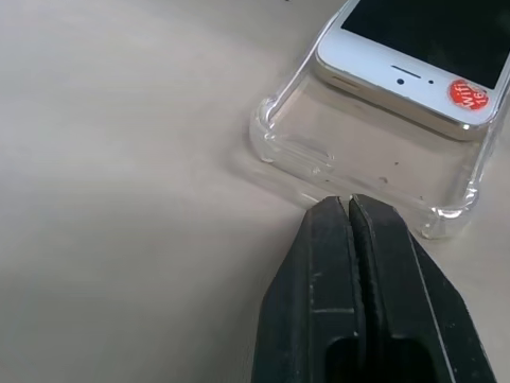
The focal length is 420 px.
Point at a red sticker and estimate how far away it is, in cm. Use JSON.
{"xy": [468, 93], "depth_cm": 11.7}
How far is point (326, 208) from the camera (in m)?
0.082
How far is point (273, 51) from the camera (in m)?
0.131
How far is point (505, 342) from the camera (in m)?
0.094
